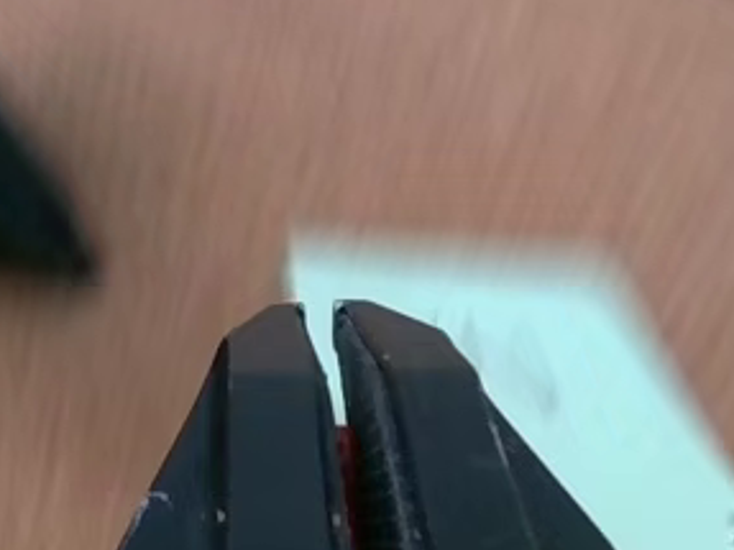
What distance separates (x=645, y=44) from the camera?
9.26 inches

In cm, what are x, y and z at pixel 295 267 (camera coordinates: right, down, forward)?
(-1.3, -0.1, 17.8)

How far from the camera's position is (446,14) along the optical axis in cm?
24.6

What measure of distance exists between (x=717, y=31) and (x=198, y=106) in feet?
0.392

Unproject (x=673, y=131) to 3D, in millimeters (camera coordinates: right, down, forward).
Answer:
(61, -29, 211)

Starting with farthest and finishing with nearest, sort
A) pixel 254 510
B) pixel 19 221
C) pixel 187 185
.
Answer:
pixel 187 185 → pixel 19 221 → pixel 254 510

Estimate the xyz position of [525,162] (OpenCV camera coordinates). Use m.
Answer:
(0.030, -0.022, 0.203)

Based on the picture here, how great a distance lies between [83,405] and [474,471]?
99mm

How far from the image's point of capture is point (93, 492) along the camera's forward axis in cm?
14.5

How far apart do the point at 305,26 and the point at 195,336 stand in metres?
0.104

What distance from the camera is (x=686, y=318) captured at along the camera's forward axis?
6.81 inches

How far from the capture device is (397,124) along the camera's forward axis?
21.3cm

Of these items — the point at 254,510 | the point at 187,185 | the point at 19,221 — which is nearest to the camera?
the point at 254,510

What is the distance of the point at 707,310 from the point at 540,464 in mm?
109

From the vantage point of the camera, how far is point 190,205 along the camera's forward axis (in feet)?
0.633

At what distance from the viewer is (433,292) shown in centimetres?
16.6

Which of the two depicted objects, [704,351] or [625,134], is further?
[625,134]

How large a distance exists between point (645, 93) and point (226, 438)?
6.76 inches

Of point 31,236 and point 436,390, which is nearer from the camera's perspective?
point 436,390

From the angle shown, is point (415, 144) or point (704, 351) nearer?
point (704, 351)

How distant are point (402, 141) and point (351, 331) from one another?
0.398ft

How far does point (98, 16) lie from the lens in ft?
0.812

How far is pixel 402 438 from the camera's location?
7.4 centimetres
